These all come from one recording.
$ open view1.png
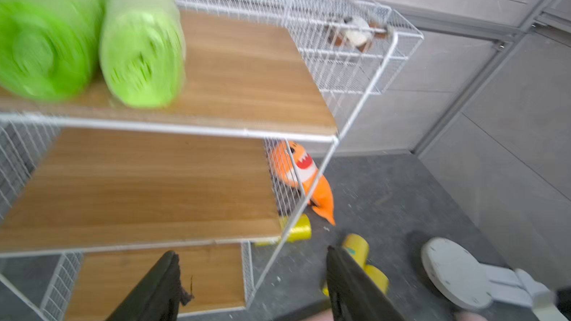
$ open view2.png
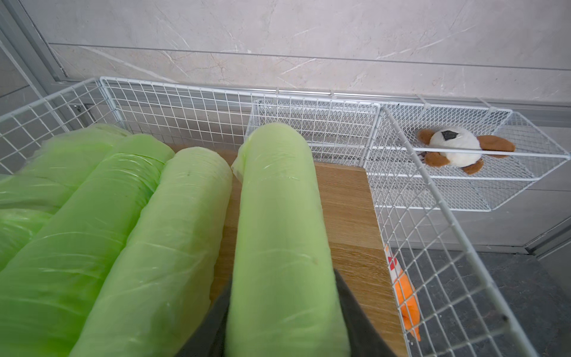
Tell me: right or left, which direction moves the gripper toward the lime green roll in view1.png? left
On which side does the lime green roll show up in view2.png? left
